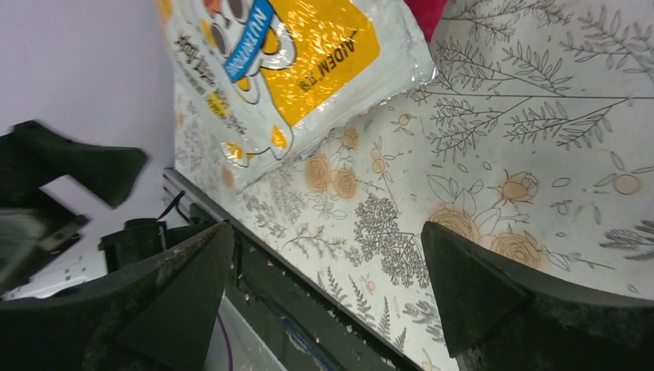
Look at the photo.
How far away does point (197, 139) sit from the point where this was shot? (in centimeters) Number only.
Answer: 58.1
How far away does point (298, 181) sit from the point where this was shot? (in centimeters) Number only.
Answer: 35.6
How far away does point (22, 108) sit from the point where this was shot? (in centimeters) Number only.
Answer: 59.6
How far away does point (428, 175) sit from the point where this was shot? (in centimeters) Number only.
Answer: 23.5
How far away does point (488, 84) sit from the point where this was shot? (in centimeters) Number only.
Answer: 19.7
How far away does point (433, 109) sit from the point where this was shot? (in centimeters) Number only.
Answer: 22.7
